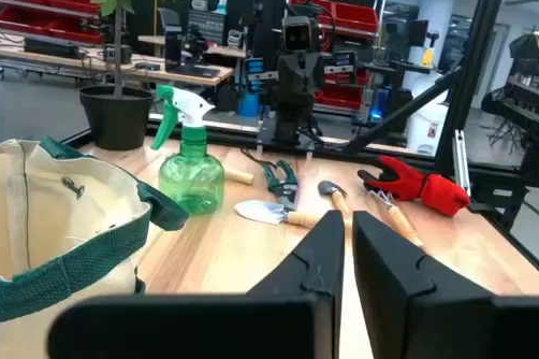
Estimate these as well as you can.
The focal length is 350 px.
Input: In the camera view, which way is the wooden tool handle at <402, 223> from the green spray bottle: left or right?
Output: right
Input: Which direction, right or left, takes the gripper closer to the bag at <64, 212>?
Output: left
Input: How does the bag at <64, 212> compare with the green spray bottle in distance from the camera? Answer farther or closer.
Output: closer
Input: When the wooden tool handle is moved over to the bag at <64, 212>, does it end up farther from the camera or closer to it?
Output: closer
